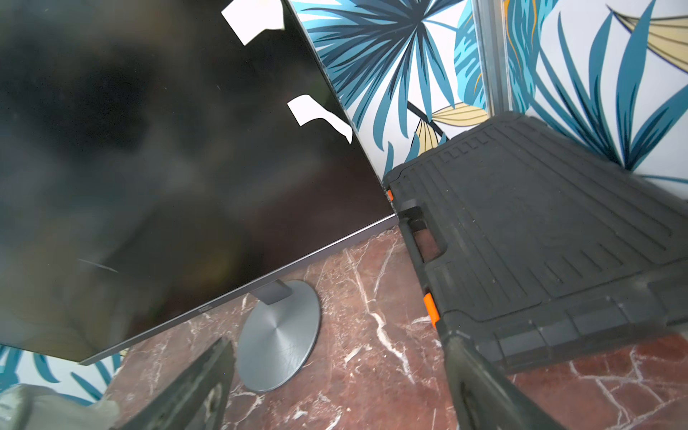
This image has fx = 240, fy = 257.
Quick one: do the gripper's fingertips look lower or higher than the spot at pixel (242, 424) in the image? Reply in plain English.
In the image, the gripper's fingertips appear higher than the spot at pixel (242, 424).
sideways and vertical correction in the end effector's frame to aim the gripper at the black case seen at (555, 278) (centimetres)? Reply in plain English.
The gripper should go 22.8 cm to the right and 8.5 cm down.
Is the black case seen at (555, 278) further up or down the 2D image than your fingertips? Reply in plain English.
The black case seen at (555, 278) is further up in the 2D image.
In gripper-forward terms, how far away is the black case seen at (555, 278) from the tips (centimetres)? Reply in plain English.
Something like 13.7 cm.
